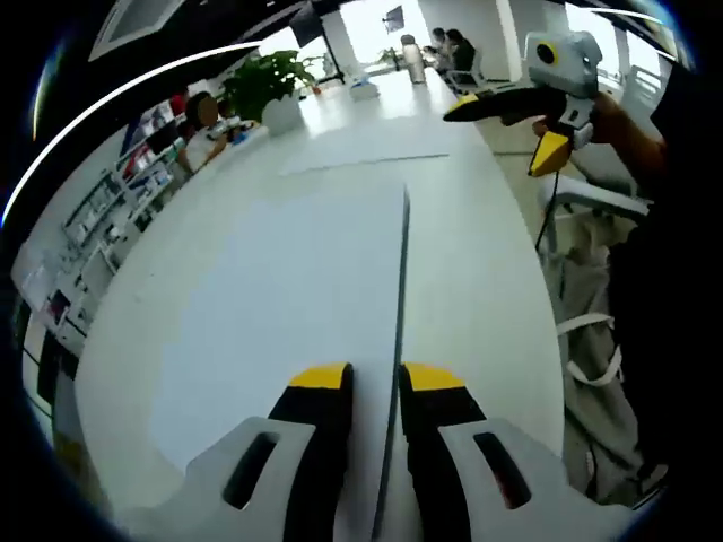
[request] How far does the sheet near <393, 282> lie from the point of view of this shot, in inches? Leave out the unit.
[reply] 6.0
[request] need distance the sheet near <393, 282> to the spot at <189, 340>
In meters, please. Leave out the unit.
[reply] 0.203
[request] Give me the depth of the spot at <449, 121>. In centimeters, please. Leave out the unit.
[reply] 22.0
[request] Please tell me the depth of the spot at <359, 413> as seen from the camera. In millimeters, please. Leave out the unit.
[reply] 105
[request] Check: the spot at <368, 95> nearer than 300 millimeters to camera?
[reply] No.
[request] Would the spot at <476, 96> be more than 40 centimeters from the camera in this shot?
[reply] No.
